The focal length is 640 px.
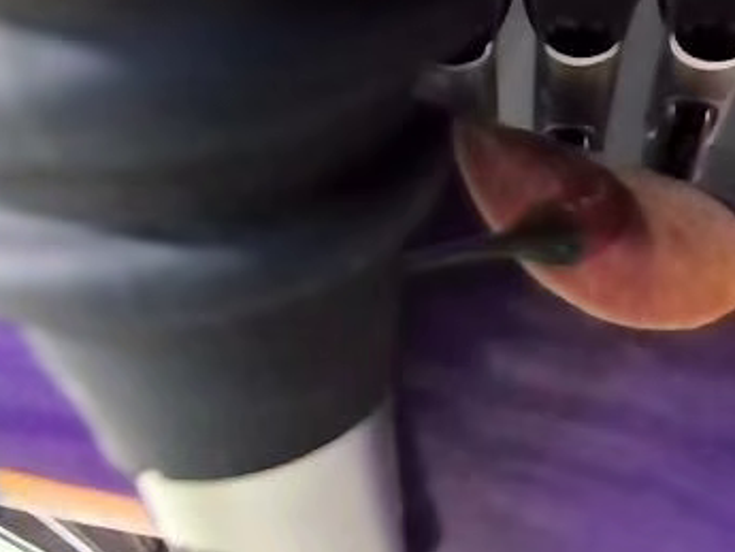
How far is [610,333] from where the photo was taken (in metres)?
0.08

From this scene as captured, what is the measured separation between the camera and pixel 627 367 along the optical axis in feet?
0.27

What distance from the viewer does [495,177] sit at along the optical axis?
9.3 cm

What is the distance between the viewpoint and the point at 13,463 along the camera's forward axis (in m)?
0.09

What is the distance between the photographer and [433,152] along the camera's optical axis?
63 millimetres

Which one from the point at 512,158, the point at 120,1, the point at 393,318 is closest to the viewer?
the point at 120,1

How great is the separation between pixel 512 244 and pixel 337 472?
0.04 meters

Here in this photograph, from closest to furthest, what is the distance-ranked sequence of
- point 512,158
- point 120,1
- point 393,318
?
point 120,1
point 393,318
point 512,158

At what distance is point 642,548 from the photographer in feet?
0.27

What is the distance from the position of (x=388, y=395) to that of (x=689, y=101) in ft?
0.25

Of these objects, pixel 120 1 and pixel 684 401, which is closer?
pixel 120 1

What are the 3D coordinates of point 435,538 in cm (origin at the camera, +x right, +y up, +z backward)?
(0.9, -3.6, -8.7)

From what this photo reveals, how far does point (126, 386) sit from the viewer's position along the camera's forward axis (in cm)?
6.5

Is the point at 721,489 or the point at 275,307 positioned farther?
the point at 721,489

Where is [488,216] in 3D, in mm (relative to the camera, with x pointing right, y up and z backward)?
(17, 8, -90)

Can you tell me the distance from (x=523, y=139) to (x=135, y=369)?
0.07 metres

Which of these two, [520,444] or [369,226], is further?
[520,444]

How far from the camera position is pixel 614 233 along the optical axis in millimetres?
89

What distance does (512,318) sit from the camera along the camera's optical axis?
8.5 cm

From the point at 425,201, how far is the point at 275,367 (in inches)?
0.85

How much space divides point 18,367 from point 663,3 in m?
0.10

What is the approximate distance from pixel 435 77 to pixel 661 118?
0.04 metres

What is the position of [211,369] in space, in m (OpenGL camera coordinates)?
(-0.014, -0.009, -0.063)
